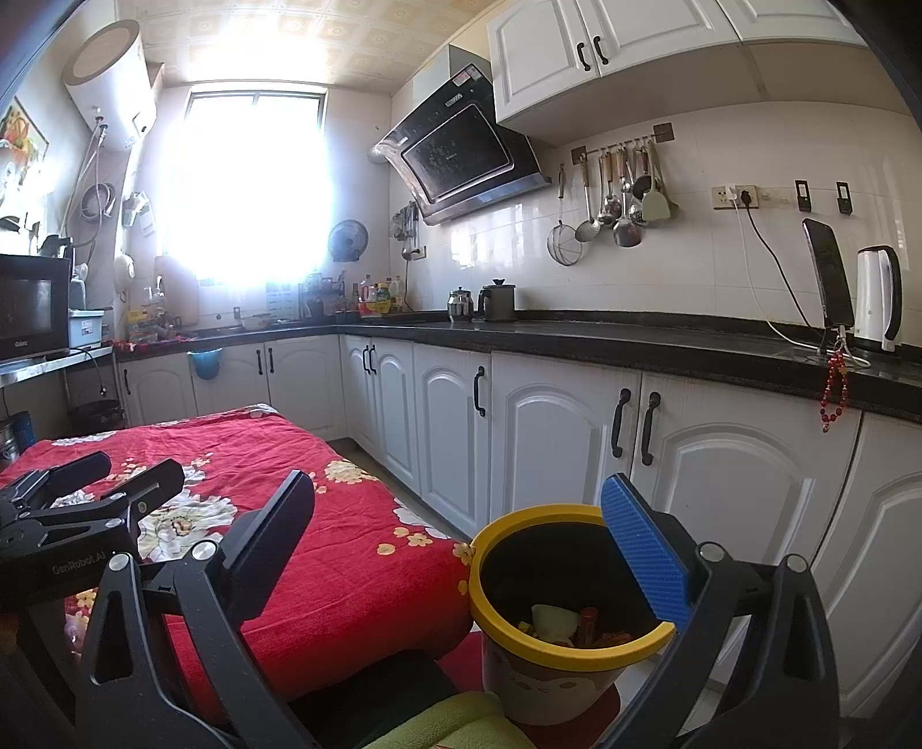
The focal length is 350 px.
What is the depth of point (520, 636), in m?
0.249
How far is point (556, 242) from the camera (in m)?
1.245
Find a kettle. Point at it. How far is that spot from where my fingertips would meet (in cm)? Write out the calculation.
Where the fingertips would meet: pixel (461, 475), depth: about 12.9 cm
Kettle: pixel (497, 300), depth: about 144.2 cm
Forward = object depth - fingertip depth = 144.2 - 12.9 = 131.3 cm
Right of the fingertips: about 16.0 cm
Down from the fingertips: about -35.9 cm
Straight-line distance = sqrt(forward^2 + right^2 + down^2) = sqrt(131.3^2 + 16.0^2 + (-35.9)^2) = 137.1 cm
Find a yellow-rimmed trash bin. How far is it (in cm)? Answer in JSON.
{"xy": [555, 555], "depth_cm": 46.5}
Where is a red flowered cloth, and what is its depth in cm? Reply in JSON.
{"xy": [373, 583], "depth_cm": 26.8}
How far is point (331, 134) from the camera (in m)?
2.094
